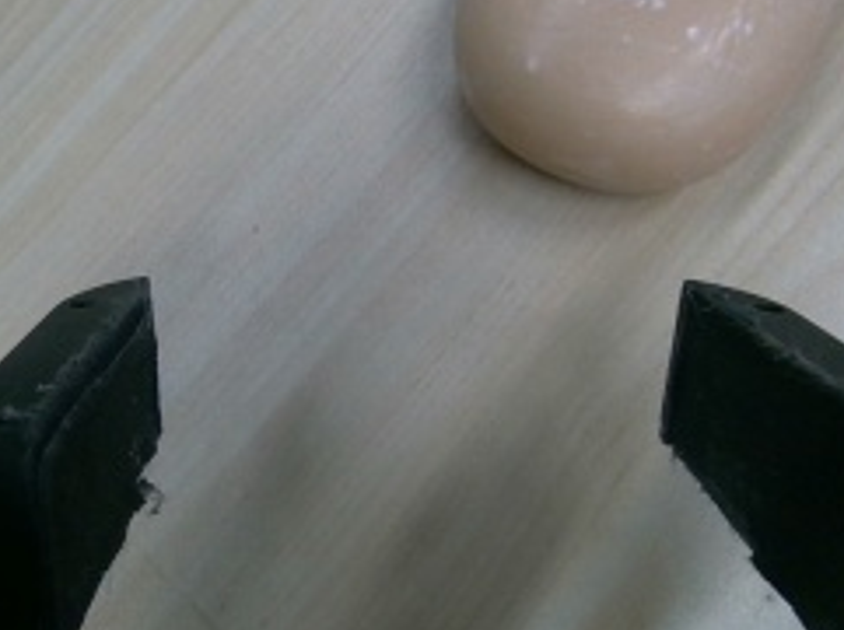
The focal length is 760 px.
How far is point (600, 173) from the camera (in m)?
0.12
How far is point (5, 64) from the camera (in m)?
0.16
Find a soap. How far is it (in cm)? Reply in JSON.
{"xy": [663, 8], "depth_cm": 11.4}
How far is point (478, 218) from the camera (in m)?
0.14
